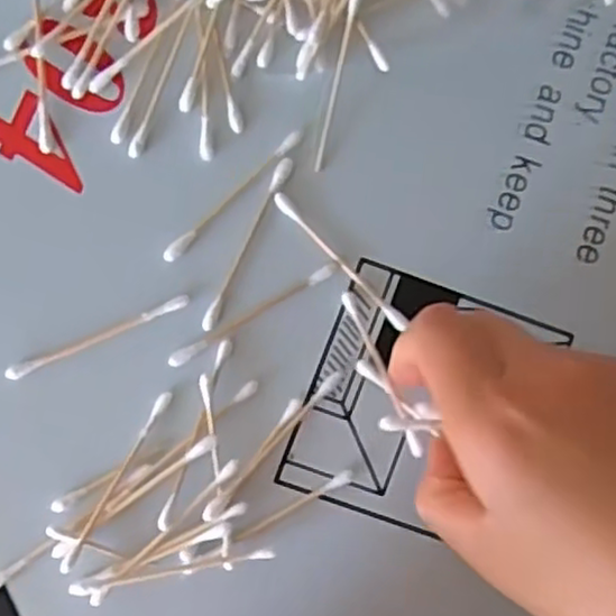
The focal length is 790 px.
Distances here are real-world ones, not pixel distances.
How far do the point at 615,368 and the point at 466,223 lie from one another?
0.359 ft

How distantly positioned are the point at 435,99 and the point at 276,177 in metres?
0.071

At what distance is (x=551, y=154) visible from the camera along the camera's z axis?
314 mm

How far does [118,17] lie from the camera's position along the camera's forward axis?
0.997 feet

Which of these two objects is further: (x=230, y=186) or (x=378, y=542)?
(x=378, y=542)

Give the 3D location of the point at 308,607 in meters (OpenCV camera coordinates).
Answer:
(0.000, 0.125, 0.325)

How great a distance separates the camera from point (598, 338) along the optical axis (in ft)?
1.005

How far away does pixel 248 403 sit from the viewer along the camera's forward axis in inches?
11.63

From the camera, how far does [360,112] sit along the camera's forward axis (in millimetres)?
308

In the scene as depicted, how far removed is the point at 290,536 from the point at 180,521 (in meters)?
0.064

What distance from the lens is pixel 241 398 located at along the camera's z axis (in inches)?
11.62

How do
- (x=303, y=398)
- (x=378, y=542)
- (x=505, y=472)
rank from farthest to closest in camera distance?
(x=378, y=542) → (x=303, y=398) → (x=505, y=472)

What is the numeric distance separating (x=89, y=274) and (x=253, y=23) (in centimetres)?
11.6

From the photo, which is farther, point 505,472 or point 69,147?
point 69,147

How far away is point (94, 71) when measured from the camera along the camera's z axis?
306 mm

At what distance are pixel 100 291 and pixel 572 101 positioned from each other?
202 millimetres

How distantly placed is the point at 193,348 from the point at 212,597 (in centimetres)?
10.2

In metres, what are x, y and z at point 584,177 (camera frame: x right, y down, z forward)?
(0.111, -0.052, 0.315)

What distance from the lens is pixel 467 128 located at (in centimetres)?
31.4

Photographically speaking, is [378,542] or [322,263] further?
[378,542]

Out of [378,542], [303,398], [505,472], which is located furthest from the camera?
[378,542]

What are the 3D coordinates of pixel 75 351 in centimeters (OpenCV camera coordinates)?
(-8.7, 1.7, 29.8)

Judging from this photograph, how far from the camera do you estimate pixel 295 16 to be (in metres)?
0.304
